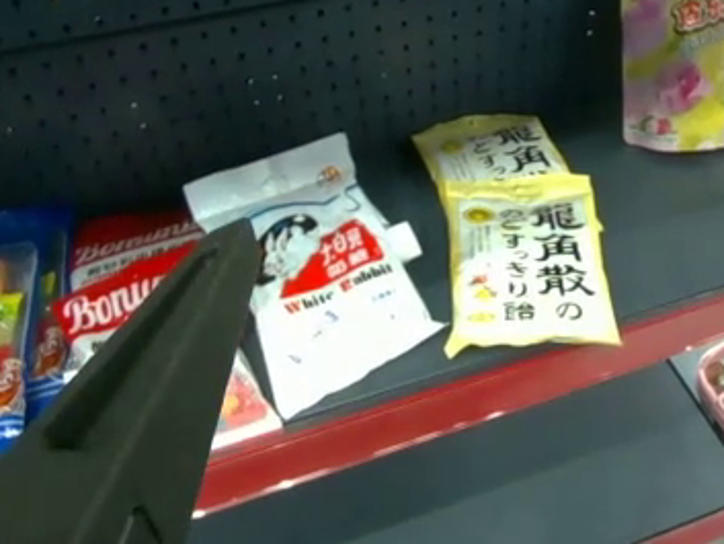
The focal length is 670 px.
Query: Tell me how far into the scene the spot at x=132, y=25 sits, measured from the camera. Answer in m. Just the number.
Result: 0.564
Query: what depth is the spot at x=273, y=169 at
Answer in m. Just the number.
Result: 0.588
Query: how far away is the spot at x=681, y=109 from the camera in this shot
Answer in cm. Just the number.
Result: 61.1
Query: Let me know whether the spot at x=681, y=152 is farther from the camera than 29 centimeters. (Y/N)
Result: Y
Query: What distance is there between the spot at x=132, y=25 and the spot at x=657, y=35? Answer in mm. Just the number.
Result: 452
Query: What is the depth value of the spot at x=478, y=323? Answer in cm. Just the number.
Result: 50.2
